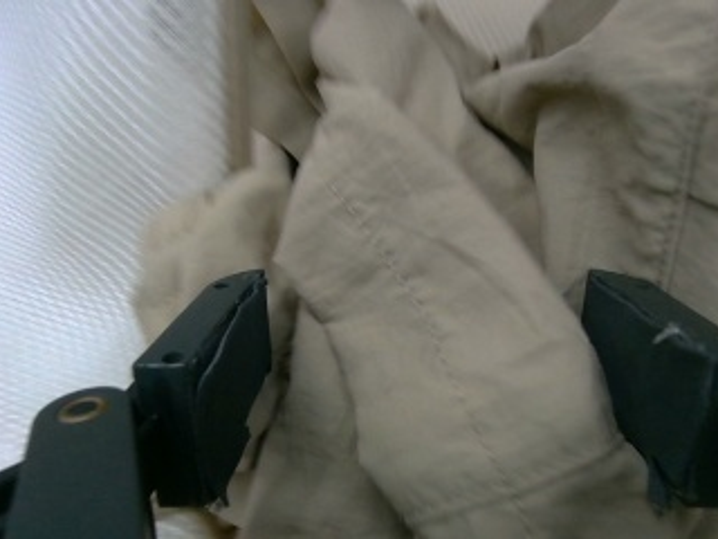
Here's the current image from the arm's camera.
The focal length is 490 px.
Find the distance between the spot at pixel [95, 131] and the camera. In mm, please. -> ~169 millimetres
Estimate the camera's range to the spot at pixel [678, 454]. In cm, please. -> ~6.9 centimetres
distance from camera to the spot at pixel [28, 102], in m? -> ~0.172 metres
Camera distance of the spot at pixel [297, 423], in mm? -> ~100 millimetres
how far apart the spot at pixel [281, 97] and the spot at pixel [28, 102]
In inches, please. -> ~3.6 inches
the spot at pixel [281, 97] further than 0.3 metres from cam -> No
